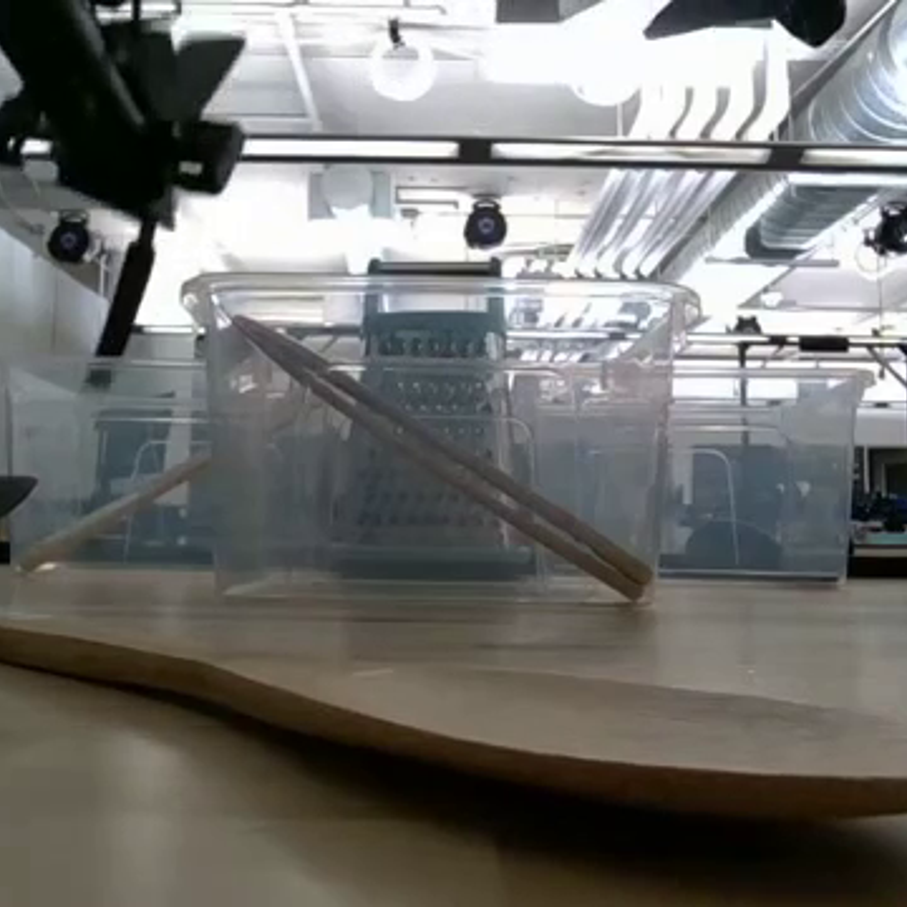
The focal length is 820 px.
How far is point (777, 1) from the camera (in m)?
0.46
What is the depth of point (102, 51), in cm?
50.1
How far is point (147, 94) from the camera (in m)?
0.55
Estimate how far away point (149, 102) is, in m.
0.55
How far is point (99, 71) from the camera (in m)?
0.50
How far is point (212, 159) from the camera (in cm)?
53.1
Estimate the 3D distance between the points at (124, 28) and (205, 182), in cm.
13.5
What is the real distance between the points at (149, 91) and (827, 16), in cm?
42.4
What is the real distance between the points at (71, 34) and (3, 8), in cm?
3.8
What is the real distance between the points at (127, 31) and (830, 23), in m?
0.45
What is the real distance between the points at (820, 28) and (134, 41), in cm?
43.0
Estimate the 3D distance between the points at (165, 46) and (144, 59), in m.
0.03
